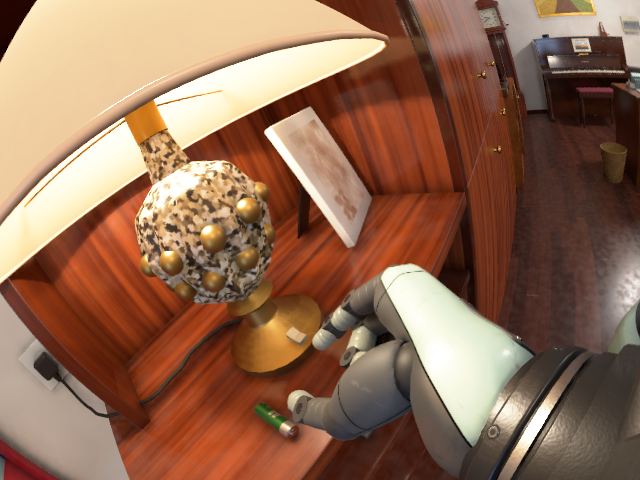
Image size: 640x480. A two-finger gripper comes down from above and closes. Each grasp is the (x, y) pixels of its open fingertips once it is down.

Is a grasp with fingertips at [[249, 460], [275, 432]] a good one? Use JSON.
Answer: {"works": false, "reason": "finger_hits_object"}

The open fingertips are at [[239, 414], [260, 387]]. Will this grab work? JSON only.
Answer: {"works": false, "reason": "misses"}

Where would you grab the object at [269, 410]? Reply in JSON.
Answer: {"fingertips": [[266, 436], [290, 407]]}

